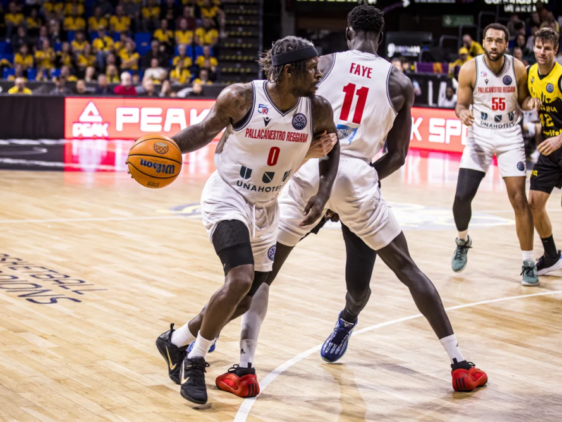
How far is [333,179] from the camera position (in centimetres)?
454

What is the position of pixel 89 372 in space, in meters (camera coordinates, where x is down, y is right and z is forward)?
(0.89, -1.06, 4.69)

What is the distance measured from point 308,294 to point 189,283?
994mm

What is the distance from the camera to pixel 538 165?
7.44m

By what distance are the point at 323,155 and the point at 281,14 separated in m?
21.0

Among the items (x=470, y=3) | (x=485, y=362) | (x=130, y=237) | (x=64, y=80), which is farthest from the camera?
(x=470, y=3)

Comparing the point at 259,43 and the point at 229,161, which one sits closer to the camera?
the point at 229,161

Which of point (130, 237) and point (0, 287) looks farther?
point (130, 237)

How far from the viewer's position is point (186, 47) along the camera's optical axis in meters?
23.2

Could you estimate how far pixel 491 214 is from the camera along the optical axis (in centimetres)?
1074

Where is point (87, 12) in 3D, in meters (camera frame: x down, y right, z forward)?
(-5.54, -5.40, 23.76)

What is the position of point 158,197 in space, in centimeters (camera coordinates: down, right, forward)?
(-18, -163, 1141)

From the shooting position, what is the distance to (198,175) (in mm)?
13583

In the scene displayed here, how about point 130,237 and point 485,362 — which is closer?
point 485,362

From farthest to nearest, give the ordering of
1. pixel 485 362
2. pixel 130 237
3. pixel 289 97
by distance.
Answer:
pixel 130 237
pixel 485 362
pixel 289 97

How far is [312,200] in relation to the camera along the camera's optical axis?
447cm

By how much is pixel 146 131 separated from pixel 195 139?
47.2 feet

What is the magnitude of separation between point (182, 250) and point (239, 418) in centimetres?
426

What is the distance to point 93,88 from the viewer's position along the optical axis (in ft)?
63.7

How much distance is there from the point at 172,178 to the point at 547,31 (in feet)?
13.3

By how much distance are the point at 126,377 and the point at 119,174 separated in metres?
8.94

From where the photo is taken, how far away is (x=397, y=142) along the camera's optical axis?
15.9 ft

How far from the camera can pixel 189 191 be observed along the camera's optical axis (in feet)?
39.4
